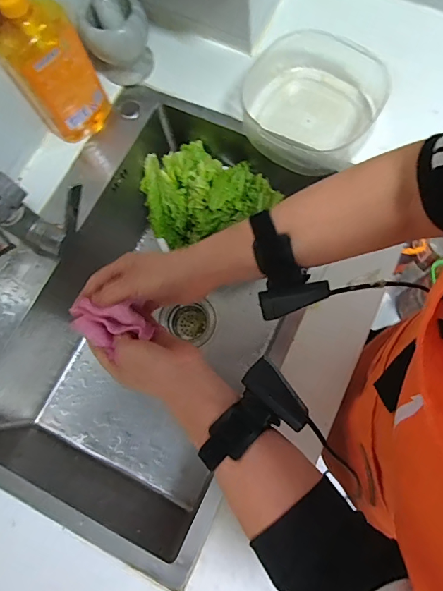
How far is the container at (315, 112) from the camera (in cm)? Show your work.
Edge pixels: (343, 39), (277, 164)
Physical span ~ 22.6 cm
Span in pixels = sqrt((343 - 277)**2 + (164 - 39)**2) = 141 px
Focal length ~ 400 px
Distance from the camera = focal length * physical span / span in pixels = 400 * 22.6 / 141 = 64.1 cm
